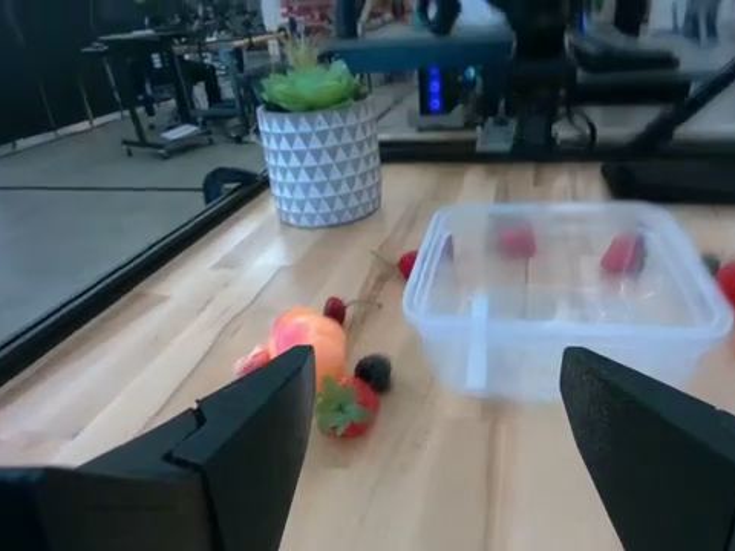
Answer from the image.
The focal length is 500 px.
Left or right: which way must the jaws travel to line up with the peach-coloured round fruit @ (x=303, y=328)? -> left
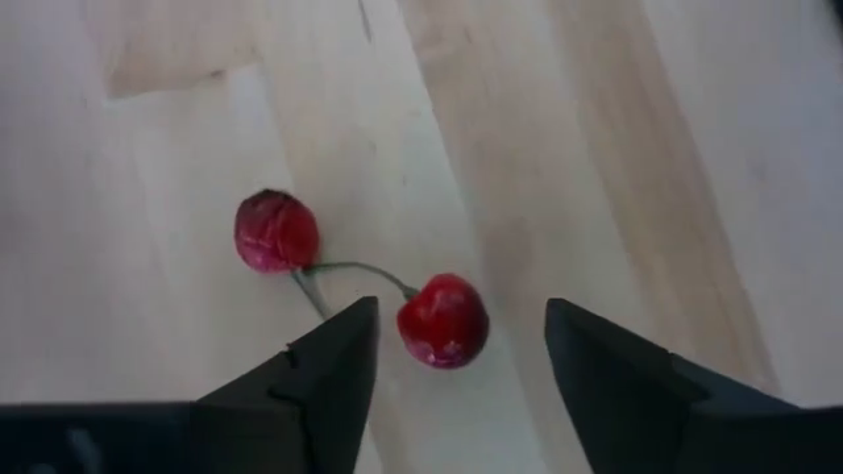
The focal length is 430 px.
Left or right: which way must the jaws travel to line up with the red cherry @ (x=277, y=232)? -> left
